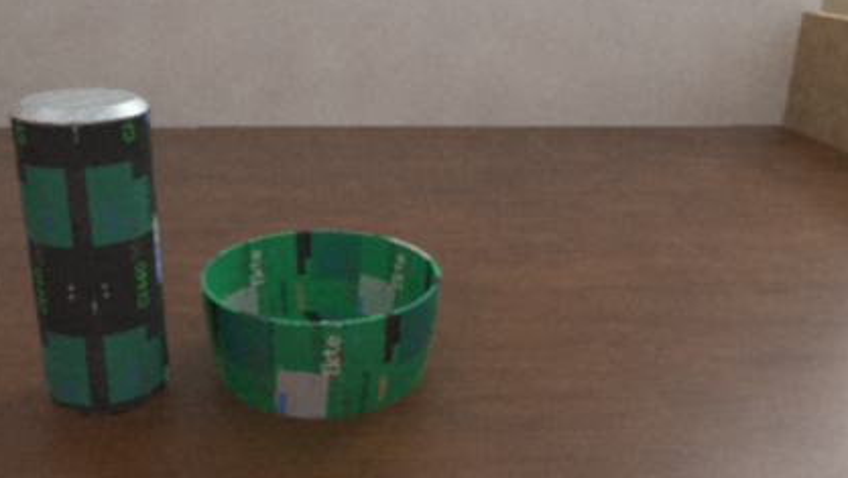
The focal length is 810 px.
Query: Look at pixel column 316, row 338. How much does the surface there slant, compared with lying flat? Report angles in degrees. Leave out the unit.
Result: 88
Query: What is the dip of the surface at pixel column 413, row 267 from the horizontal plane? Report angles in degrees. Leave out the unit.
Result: 86
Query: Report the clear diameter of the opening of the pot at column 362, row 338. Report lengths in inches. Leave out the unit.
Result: 4.2
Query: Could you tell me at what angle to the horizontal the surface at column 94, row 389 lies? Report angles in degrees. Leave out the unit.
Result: 90
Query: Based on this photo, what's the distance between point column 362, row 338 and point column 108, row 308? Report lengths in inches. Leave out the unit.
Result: 4.1
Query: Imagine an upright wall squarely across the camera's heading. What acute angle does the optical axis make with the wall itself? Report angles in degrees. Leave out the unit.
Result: 69
